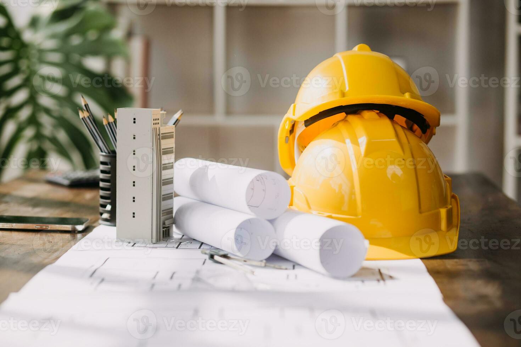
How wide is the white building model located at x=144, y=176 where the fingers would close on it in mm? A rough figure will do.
74

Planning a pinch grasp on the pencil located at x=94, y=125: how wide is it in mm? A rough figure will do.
7

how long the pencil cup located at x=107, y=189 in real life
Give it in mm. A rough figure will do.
104

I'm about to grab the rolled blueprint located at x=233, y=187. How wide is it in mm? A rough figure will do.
54

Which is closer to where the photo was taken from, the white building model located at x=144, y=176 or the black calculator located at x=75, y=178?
white building model

